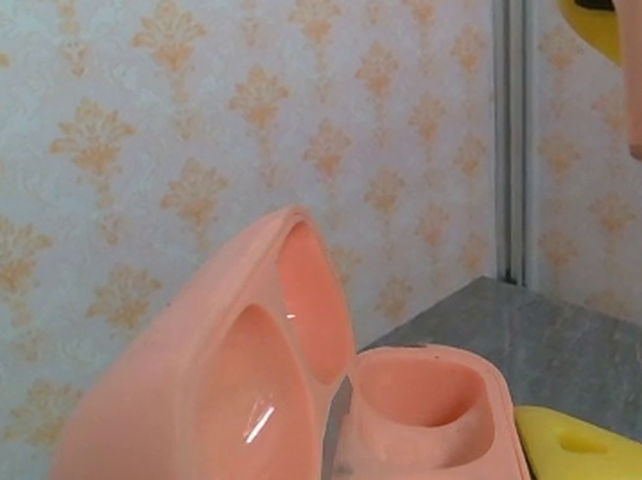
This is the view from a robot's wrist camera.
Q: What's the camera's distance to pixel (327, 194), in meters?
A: 0.672 meters from the camera.
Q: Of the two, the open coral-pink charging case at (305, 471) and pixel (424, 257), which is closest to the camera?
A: The open coral-pink charging case at (305, 471) sits closer.
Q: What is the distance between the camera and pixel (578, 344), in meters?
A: 0.711 meters.
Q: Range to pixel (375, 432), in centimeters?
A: Around 8.5 centimeters.
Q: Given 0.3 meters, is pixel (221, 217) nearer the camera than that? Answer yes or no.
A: no
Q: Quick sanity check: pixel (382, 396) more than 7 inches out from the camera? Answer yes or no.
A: no
